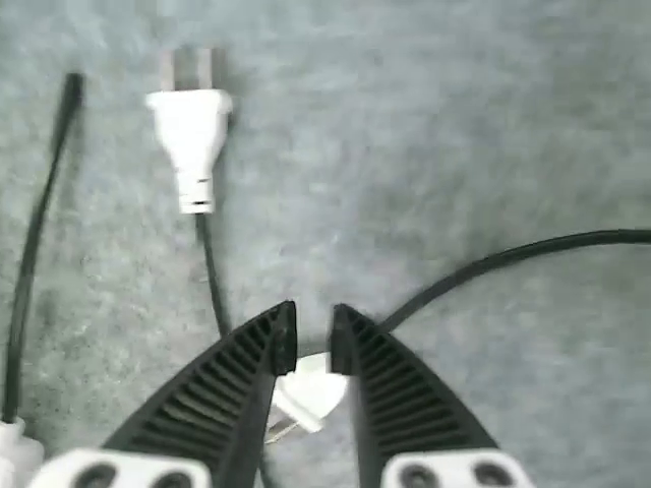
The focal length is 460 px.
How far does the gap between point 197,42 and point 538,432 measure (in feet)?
0.58

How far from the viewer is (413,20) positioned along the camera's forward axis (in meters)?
0.15

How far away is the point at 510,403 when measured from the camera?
158 mm

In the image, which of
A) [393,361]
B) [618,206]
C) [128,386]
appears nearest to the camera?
[393,361]

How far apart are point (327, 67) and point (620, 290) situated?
121mm

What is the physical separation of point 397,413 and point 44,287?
0.15 m

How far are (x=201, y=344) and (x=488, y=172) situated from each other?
11.8cm

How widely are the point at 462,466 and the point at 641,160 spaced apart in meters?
0.12

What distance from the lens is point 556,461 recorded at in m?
0.16

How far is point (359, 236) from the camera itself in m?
0.16

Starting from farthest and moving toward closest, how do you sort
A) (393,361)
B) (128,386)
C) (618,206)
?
(128,386), (618,206), (393,361)

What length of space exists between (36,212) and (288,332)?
12.3cm

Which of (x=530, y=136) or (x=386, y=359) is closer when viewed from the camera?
(x=386, y=359)

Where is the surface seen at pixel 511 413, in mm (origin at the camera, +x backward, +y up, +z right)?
(-158, -59, 65)

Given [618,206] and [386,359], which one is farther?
[618,206]

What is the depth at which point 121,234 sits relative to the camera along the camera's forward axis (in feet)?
0.57

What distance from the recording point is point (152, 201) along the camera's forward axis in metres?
0.17

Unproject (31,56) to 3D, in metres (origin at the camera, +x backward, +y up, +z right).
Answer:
(-0.168, 0.067, -0.105)

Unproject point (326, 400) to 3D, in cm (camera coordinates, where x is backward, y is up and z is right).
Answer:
(-16.6, -5.8, 0.2)

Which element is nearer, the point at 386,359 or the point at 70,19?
the point at 386,359

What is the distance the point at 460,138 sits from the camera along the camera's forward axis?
0.501 ft

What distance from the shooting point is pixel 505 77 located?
0.15 meters

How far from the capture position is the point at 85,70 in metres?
0.17
